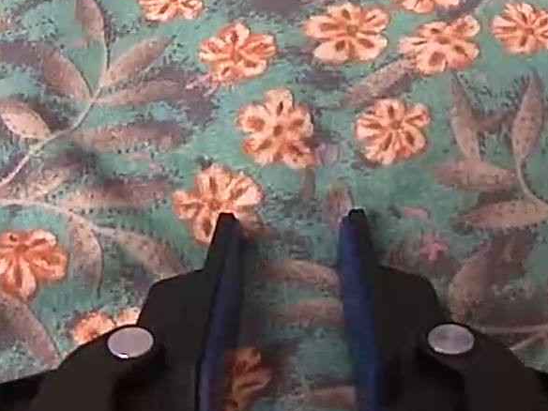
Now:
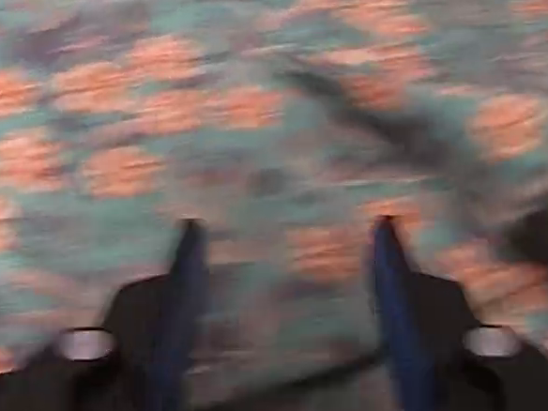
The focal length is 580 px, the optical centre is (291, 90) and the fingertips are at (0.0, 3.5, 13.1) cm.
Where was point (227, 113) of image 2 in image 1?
[505, 38]
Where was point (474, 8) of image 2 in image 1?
out of view
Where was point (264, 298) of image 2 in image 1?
out of view
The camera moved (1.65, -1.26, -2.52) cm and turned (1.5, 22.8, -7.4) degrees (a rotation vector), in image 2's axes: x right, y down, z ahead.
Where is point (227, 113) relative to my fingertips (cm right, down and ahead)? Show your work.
In image 1: (505, 38)
Lens distortion: large, but it has little effect on this depth
Corrected for the turn = (505, 38) rotated by (-1.5, -22.8, 7.4) degrees = (269, 68)
Disparity in y = 68 - 113 = -45 px
Pixels from centre = 68 - 90 = -22 px
Depth = (focal length * move down - pixels from centre * move ahead) / disparity = (580 * (-1.26) - (-22) * (-2.52)) / (-45) = (-730.8 - 55.44) / (-45) = -786.24 / (-45) = 17.5 cm
Right of the camera = (x - centre x) * depth / focal length = (227 - 291) * 17.5 / 580 = -1.9 cm
Down from the camera = (y - centre y) * depth / focal length = (113 - 90) * 17.5 / 580 = 0.7 cm
Offset = (right, down, depth) - fingertips = (-1.9, 0.7, 17.5) - (0.0, 3.5, 13.1) = (-1.9, -2.8, 4.4) cm
Between the fingers? no
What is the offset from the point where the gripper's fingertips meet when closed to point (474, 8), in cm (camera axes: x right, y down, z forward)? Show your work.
In image 1: out of view, so can't triangulate
Depth ~ 26.3 cm
Right of the camera ~ 8.6 cm
Down from the camera ~ -3.9 cm
Offset = (right, down, depth) - fingertips = (8.6, -3.9, 26.3) - (0.0, 3.5, 13.1) = (8.6, -7.4, 13.2) cm
Between the fingers? no
